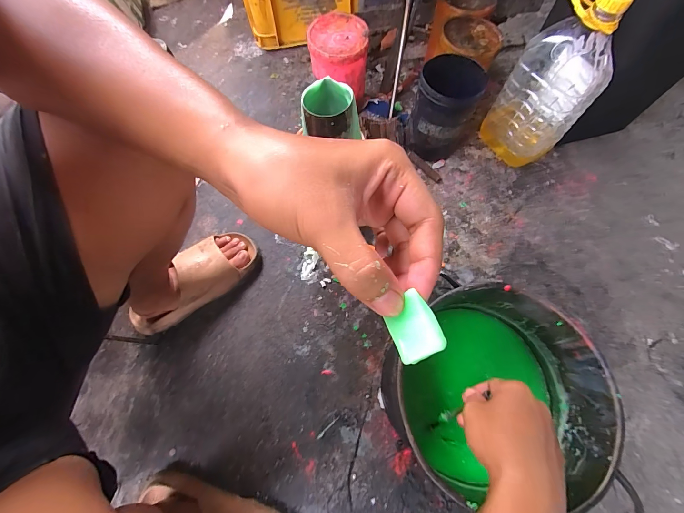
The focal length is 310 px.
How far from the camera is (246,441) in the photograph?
548 millimetres

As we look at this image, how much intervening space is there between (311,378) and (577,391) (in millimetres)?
407

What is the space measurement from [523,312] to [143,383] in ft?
2.300

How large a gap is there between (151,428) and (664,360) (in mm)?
971

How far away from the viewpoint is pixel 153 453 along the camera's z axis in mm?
564

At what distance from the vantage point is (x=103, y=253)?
320 millimetres

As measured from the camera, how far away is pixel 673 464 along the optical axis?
512 millimetres

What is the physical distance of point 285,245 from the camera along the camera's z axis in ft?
2.190

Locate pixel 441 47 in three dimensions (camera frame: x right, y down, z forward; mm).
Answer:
(204, -429, 635)

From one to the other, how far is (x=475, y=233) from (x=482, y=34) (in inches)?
16.60

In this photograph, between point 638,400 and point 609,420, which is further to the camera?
point 638,400

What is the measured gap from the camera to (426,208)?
0.167 metres

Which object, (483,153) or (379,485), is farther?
(483,153)

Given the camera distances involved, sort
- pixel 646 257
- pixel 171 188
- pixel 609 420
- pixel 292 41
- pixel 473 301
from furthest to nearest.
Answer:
pixel 292 41, pixel 646 257, pixel 473 301, pixel 609 420, pixel 171 188

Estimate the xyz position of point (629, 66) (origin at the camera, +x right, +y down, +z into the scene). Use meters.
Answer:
(0.572, -0.378, 0.615)

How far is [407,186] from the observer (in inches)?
6.59

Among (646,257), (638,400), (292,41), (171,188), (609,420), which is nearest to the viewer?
(171,188)

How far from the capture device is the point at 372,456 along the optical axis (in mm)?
524

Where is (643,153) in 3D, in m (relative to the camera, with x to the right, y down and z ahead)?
(0.747, -0.254, 0.766)

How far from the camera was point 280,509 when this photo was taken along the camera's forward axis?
498mm

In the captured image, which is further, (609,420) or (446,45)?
(446,45)

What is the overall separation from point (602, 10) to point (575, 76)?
10.5 centimetres

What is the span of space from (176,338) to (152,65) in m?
0.581
